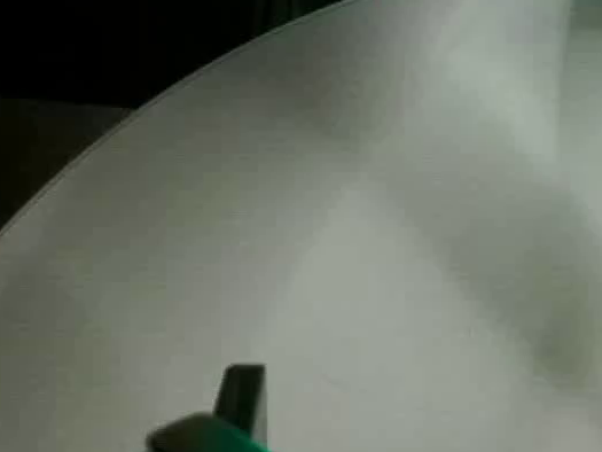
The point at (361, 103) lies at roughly 43.6 centimetres from the camera.
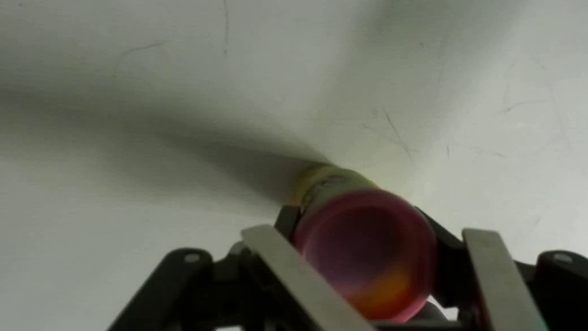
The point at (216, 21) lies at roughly 22.6 centimetres from the camera.
